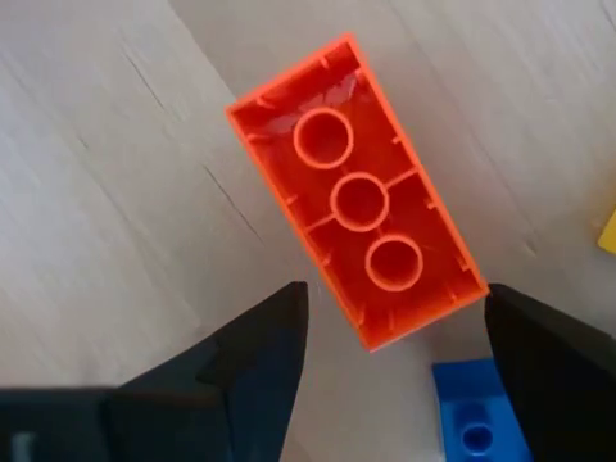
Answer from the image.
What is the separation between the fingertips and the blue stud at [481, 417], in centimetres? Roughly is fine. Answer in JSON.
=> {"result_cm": 4}
